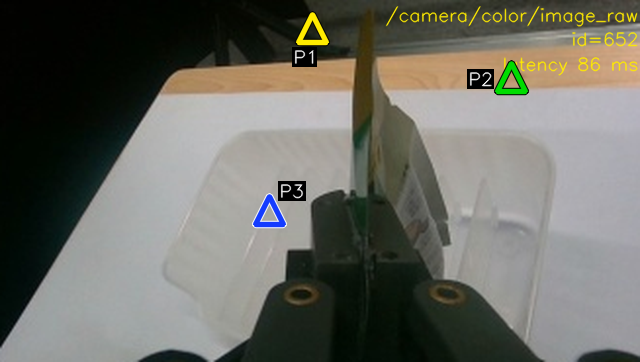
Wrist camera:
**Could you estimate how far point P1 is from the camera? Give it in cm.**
171.2 centimeters

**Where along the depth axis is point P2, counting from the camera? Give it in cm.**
38.3 centimeters

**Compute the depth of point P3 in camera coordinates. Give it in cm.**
35.1 centimeters

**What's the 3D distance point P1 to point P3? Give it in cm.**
149.9 centimeters

